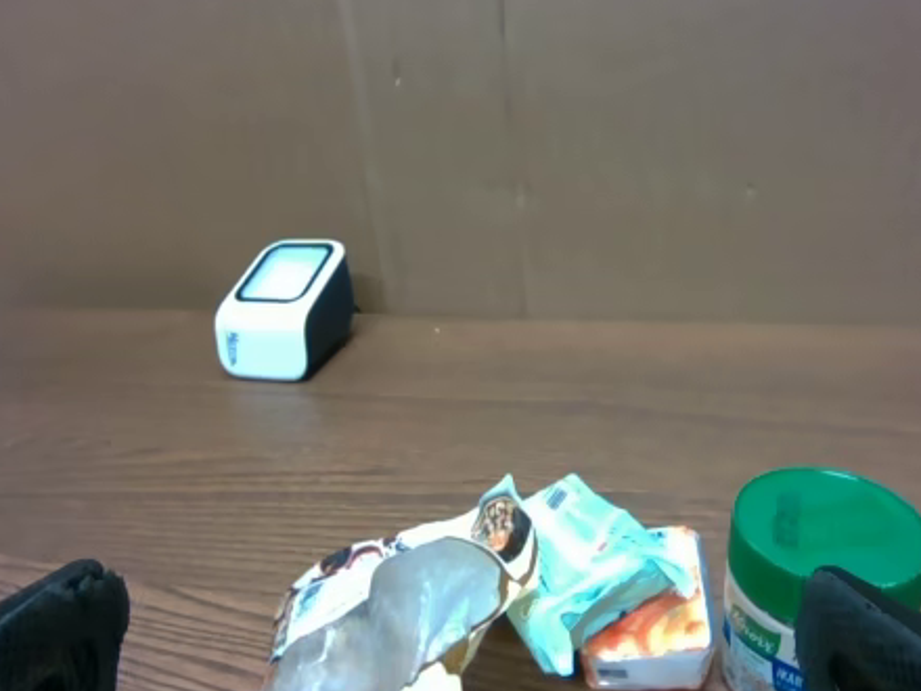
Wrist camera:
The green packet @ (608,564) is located 20.0 cm from the end effector's fingertips.
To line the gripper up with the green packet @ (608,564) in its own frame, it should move 5.4 cm right and 12.5 cm down.
